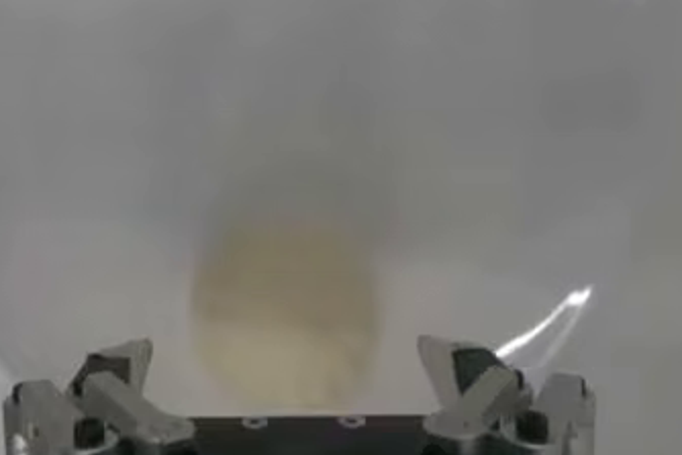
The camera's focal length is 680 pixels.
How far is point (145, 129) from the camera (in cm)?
27.1
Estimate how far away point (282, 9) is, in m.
0.278
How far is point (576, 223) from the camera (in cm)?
31.9
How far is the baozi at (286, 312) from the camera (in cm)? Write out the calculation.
Real size ~ 8.4 cm
Edges: (190, 312), (378, 312)
Size in pixels = 378 - 190 = 188 px
Distance from the camera = focal length * real size / size in pixels = 680 * 8.4 / 188 = 30.4 cm
